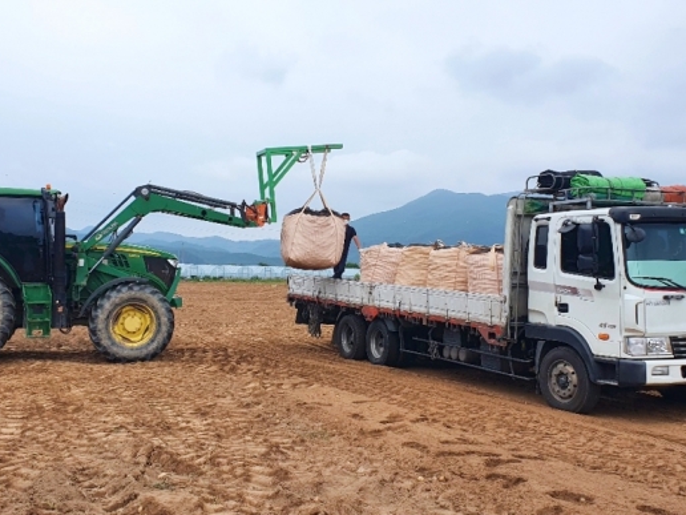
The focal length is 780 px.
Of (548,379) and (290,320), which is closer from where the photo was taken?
(548,379)

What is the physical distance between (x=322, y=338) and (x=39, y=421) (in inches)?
372

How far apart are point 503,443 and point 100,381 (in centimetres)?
564

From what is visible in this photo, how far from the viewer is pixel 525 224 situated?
996 cm

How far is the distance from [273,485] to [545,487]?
2.05 meters

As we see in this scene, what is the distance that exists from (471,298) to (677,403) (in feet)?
9.41

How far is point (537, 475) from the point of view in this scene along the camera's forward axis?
6181mm

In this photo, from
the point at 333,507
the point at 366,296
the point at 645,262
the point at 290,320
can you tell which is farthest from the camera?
the point at 290,320

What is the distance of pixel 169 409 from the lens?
867 cm

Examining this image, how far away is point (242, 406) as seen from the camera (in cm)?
896

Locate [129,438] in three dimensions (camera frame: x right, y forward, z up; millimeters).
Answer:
(-1950, 7235, -1654)

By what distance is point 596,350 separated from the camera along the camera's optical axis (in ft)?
28.3

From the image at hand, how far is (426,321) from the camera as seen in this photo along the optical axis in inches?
452

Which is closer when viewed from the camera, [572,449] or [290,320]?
[572,449]

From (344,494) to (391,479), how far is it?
20.6 inches

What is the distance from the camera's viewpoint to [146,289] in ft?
40.9

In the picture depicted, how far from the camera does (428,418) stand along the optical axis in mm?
8360

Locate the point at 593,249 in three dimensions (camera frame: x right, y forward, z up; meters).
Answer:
(2.77, 8.61, 0.09)

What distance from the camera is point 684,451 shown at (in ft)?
23.2

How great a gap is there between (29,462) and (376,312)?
7.02 m

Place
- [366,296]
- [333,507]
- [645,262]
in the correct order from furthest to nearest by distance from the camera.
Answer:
[366,296]
[645,262]
[333,507]

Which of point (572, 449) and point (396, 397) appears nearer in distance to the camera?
point (572, 449)

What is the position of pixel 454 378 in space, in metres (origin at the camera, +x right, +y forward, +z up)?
(1.69, 11.87, -1.84)
